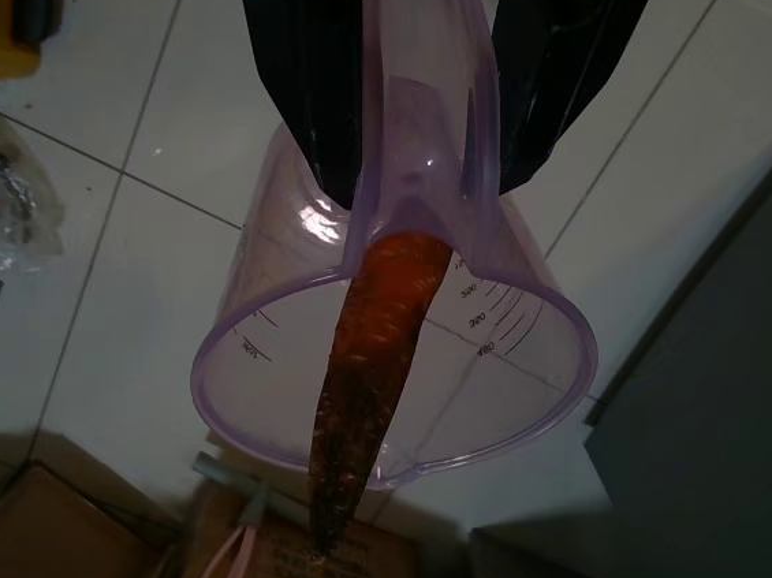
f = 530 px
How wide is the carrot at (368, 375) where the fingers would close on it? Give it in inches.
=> 0.6 inches
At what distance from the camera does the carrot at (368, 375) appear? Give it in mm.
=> Somewhere near 96 millimetres.
